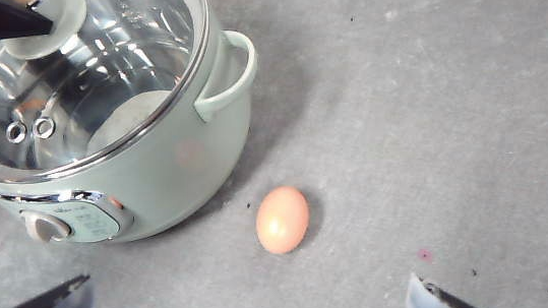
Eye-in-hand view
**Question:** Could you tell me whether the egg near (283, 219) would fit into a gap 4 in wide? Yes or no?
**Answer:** Yes.

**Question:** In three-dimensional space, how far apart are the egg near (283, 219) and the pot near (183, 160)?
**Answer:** 4 in.

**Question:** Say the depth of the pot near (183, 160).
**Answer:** 14 in.

